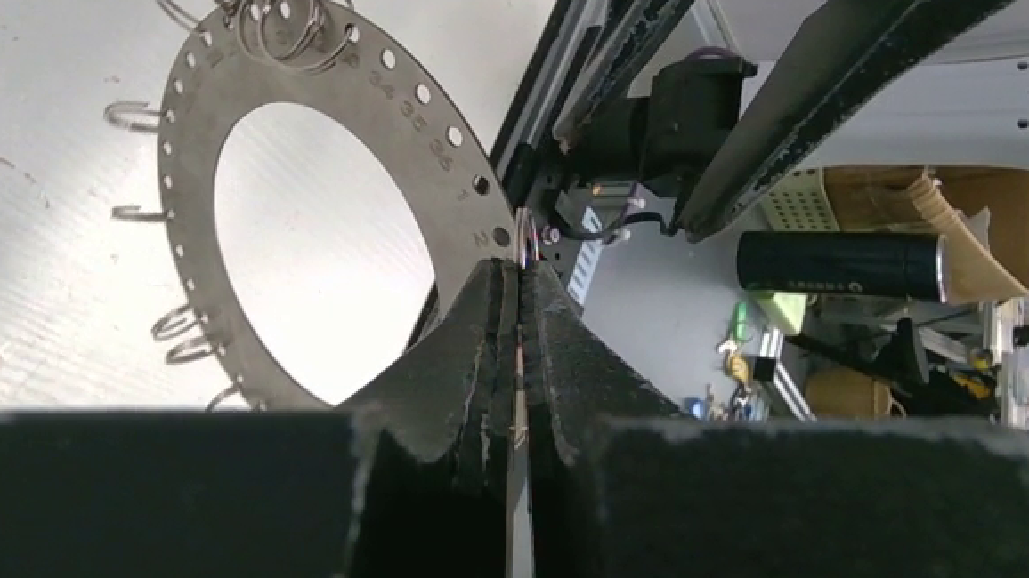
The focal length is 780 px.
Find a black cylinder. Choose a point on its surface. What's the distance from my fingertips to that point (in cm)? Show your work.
Where the fingertips would meet: at (520, 275), depth ≈ 14.9 cm
Black cylinder: at (809, 262), depth ≈ 83.4 cm
Forward = object depth − fingertip depth = 83.4 − 14.9 = 68.5 cm
Right of the fingertips ≈ 30.5 cm
Down from the fingertips ≈ 7.1 cm
Distance = √(forward² + right² + down²) = √(68.5² + 30.5² + 7.1²) = 75.3 cm
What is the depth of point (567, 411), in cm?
7.5
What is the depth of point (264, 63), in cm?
17.9
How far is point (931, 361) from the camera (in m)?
3.80
